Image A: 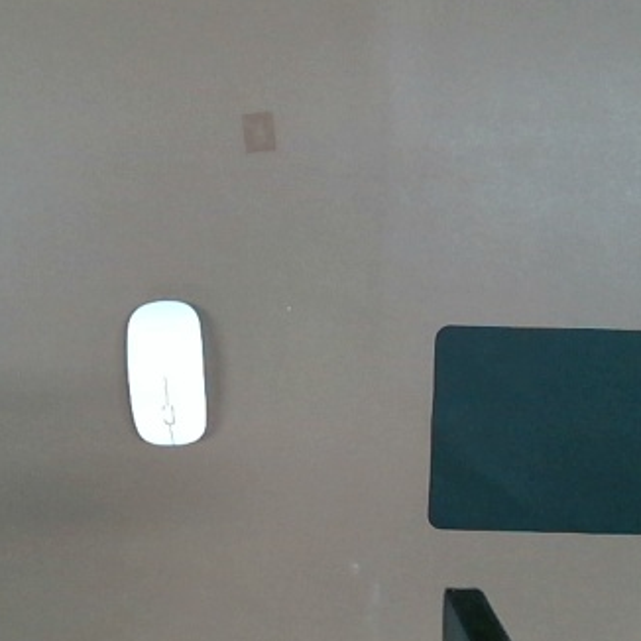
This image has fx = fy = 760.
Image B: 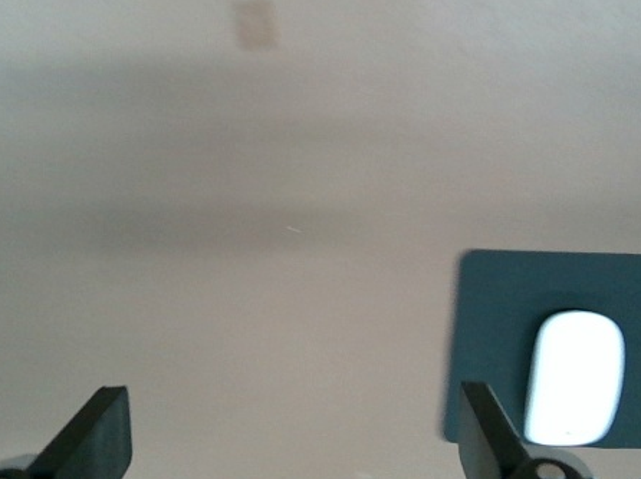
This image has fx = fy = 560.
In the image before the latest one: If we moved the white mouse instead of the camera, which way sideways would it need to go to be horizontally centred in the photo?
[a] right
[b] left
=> [a]
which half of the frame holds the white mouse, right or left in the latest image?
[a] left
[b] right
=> [b]
